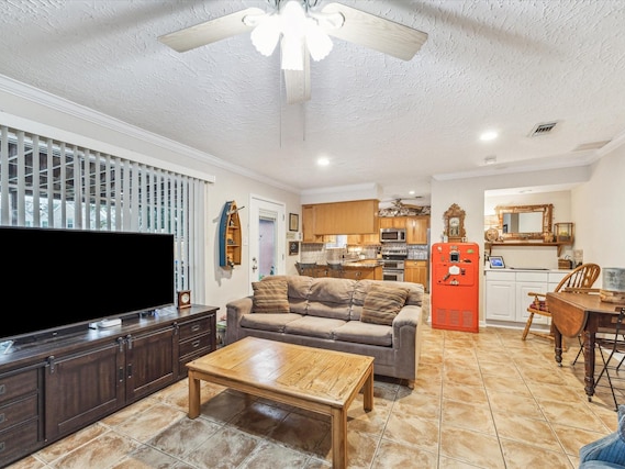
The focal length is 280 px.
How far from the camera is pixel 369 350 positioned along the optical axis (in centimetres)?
268

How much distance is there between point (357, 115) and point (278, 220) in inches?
120

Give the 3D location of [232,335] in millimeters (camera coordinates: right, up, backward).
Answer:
(-950, -1196, -3330)

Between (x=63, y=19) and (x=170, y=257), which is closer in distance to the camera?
(x=63, y=19)

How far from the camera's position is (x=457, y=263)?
13.9ft

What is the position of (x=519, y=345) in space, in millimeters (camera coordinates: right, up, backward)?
(2664, -1431, -3634)

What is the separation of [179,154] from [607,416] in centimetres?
459

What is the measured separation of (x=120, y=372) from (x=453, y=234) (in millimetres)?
4664

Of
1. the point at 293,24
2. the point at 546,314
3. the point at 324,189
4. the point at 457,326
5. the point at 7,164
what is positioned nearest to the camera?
the point at 293,24

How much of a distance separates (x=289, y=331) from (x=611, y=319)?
9.05ft

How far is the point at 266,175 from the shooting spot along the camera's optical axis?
4655mm

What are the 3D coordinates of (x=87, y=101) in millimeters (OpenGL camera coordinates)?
(-1829, 1080, -2281)

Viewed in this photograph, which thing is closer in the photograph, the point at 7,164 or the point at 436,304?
the point at 7,164

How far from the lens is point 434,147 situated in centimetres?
336

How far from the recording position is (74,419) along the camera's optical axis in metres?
1.92

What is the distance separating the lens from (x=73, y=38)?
5.24ft

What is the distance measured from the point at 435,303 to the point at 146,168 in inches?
171

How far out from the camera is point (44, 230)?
1.97 meters

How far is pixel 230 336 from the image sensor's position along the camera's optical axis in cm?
334

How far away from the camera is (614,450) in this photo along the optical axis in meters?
1.06

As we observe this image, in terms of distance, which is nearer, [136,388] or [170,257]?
[136,388]

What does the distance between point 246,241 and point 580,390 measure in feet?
13.5

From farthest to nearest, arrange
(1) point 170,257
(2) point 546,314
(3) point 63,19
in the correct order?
(2) point 546,314
(1) point 170,257
(3) point 63,19
